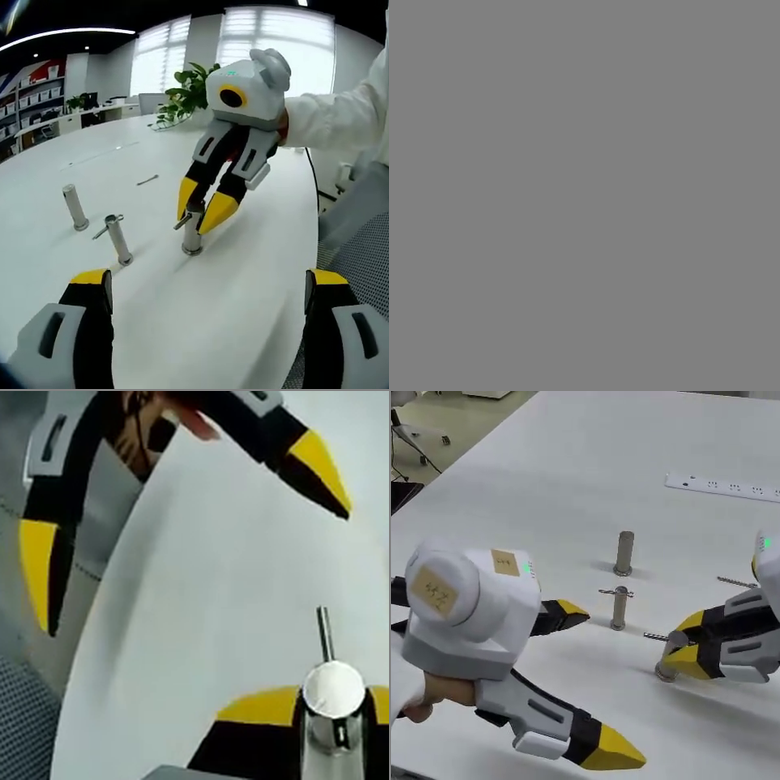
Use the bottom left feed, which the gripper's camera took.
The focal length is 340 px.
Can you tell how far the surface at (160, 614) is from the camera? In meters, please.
I'd estimate 0.221m.

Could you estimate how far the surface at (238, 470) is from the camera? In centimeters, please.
It's roughly 30.1cm from the lens.

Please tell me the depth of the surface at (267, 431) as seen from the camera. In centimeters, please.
The surface at (267, 431) sits about 15.8cm away.

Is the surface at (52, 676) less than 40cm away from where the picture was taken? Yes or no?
Yes

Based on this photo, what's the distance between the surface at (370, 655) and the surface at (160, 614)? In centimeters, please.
That's roughly 12.8cm.

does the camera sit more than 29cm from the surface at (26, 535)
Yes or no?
No

